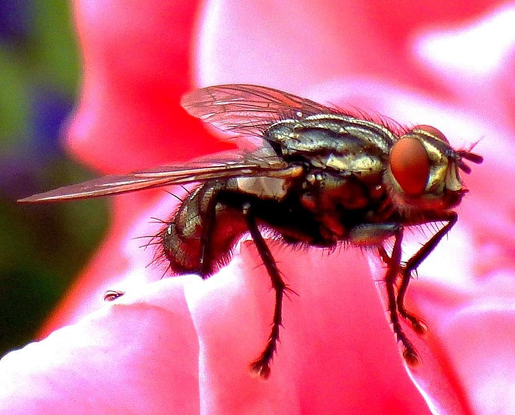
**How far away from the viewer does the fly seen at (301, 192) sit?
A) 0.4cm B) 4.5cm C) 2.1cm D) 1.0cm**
B) 4.5cm

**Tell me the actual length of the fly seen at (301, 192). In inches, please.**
0.6in

